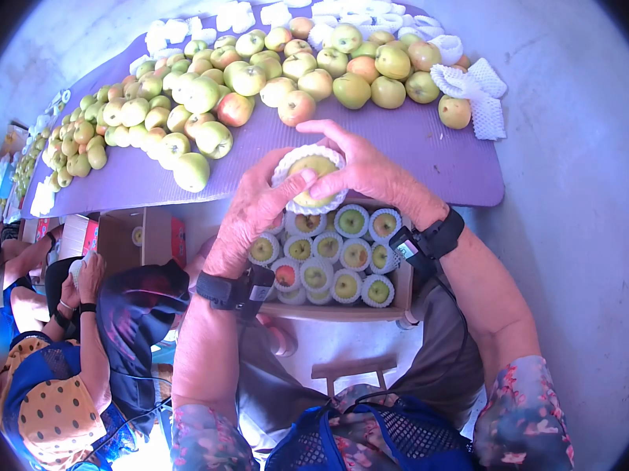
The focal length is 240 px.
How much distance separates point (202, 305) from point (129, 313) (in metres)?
0.298

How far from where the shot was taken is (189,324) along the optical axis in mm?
230

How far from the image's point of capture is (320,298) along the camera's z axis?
0.619m

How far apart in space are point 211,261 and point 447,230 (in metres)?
0.245

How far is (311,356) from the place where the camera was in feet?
2.271

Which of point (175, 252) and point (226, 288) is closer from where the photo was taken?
point (226, 288)

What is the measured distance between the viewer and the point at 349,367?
664mm

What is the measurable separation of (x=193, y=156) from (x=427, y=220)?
0.339 m

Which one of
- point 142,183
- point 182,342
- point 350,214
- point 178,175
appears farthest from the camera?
point 350,214

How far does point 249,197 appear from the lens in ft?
0.794

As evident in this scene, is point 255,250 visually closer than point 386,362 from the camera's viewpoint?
Yes

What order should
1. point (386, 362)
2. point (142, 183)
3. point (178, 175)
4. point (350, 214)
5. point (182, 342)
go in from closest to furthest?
point (182, 342) < point (178, 175) < point (142, 183) < point (350, 214) < point (386, 362)

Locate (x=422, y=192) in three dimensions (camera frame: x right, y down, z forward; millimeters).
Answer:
(110, -44, 225)

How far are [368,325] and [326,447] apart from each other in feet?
1.793

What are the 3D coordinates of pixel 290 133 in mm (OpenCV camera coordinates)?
(-41, -174, 385)

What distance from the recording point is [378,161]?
23.2cm

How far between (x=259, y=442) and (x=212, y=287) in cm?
28.5

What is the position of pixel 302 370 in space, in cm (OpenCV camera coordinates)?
(-4.0, 42.8, 67.9)

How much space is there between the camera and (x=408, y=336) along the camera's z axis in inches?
26.66

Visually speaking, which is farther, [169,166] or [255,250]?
[255,250]

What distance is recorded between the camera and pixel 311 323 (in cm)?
71.5

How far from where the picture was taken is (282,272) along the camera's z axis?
58.6 centimetres

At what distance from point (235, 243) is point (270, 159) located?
10.4 cm
